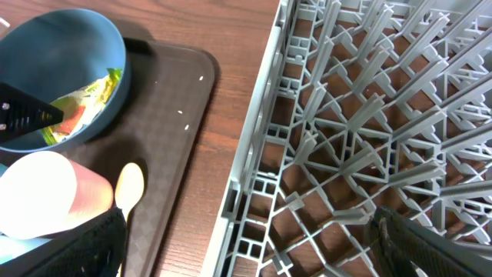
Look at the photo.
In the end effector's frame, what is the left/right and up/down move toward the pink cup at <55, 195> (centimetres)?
17 cm left and 7 cm down

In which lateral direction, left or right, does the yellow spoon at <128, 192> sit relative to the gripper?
left

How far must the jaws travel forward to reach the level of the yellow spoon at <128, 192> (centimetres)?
17 cm

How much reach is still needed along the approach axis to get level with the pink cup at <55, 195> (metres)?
0.11 m

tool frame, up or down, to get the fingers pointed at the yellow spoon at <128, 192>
down

